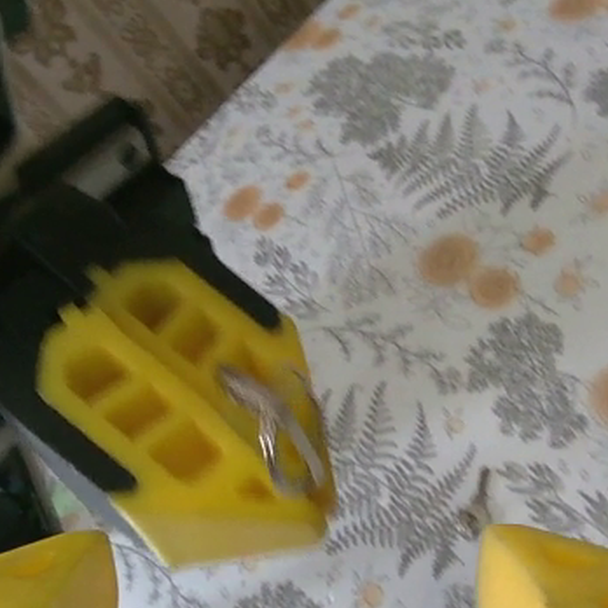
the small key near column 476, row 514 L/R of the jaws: right
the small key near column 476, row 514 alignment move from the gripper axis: 96 mm right / 173 mm down
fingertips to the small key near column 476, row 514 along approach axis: 197 mm
